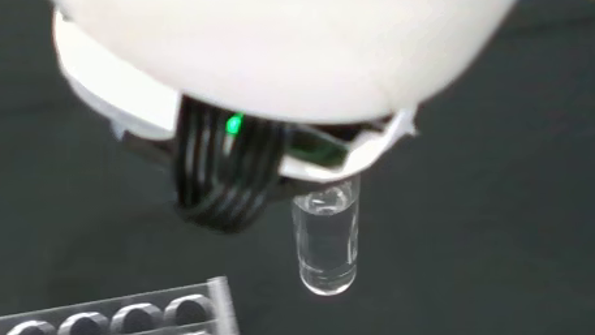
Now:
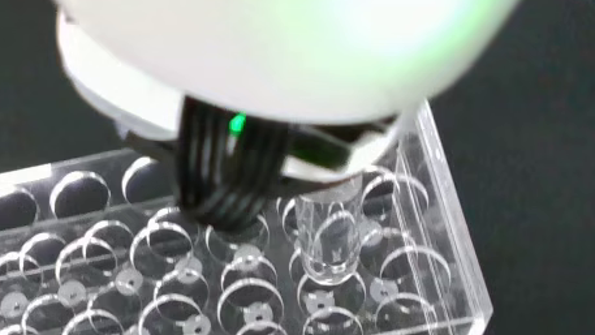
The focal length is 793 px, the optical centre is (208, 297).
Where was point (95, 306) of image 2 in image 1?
out of view
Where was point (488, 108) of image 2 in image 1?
[293, 286]
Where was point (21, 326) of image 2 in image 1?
out of view
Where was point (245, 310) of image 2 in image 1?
out of view
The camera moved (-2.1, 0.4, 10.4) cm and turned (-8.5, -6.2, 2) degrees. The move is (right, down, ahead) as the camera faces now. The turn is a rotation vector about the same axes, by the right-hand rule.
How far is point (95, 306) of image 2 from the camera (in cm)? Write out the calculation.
Same point in image 1: out of view, so can't triangulate
Depth by eye ≈ 30.9 cm
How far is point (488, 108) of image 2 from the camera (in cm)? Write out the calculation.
Same point in image 1: (293, 286)
Lens distortion: small
Corrected for the turn = (293, 286) rotated by (8.5, 6.2, -2) degrees = (381, 161)
Disparity in x = 381 - 488 = -107 px
Pixels from centre = 381 - 208 = 173 px
Depth = (focal length * move right - pixels from centre * move ahead) / disparity = (793 * (-2.1) - 173 * 10.4) / (-107) = (-1665.3 - 1799.2) / (-107) = -3464.5 / (-107) = 32.4 cm
